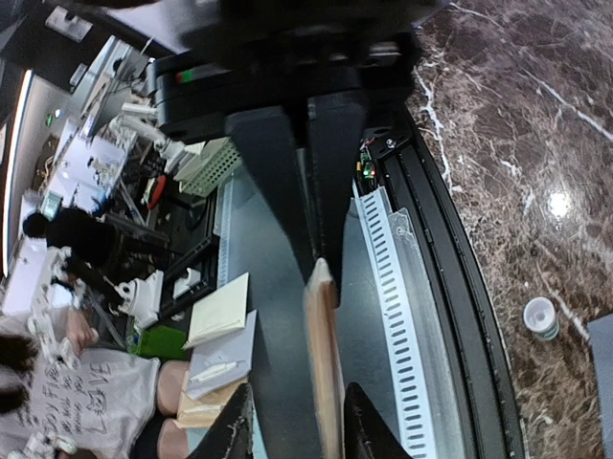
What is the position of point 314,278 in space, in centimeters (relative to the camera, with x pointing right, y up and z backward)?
(0.6, -1.7, -11.7)

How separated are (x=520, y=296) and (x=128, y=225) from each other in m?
3.232

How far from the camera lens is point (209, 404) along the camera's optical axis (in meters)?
0.511

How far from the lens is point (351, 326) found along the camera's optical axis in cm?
39.9

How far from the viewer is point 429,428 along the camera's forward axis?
0.896 feet

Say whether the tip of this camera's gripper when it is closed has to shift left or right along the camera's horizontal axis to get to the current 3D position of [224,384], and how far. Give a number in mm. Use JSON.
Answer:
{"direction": "left", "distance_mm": 120}

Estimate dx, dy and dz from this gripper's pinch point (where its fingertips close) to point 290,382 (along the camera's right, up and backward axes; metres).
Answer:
(-0.010, -0.165, -0.341)

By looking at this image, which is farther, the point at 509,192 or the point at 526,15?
the point at 526,15

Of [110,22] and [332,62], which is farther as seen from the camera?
[110,22]

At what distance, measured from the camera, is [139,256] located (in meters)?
2.600

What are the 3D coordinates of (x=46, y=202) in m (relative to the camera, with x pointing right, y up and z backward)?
(-2.507, 0.279, -2.612)

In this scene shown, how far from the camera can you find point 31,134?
3.447 meters

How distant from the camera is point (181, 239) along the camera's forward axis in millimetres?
2984

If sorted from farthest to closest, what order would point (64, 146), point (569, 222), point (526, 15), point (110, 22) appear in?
point (64, 146) > point (110, 22) > point (526, 15) > point (569, 222)

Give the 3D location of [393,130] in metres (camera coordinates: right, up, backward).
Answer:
(0.143, 0.149, -0.462)

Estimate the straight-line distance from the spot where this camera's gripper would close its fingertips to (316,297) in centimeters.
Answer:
3.7

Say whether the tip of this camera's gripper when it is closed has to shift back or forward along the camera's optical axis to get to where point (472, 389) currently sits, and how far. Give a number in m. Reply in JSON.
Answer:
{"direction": "forward", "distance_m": 0.169}

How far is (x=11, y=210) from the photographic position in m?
3.269

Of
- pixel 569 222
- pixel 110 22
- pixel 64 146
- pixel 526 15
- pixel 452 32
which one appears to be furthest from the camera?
pixel 64 146

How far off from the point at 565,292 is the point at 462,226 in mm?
142

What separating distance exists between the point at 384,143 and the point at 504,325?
304mm

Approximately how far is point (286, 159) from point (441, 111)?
0.404 metres

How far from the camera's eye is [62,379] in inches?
27.80

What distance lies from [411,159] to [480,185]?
0.115 meters

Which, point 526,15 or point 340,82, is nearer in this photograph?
point 340,82

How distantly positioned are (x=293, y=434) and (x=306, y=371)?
9.4 cm

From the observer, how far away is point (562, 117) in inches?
10.88
